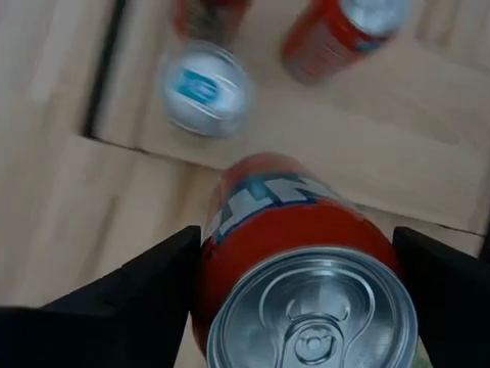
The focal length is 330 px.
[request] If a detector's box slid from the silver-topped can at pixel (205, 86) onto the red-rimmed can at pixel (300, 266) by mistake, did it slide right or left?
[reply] right
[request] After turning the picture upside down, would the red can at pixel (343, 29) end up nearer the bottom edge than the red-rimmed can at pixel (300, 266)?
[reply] yes
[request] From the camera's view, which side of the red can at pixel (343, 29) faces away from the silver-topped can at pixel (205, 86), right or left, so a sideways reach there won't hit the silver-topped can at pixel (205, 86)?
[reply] right
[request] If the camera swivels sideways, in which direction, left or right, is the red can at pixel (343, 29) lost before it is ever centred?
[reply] left
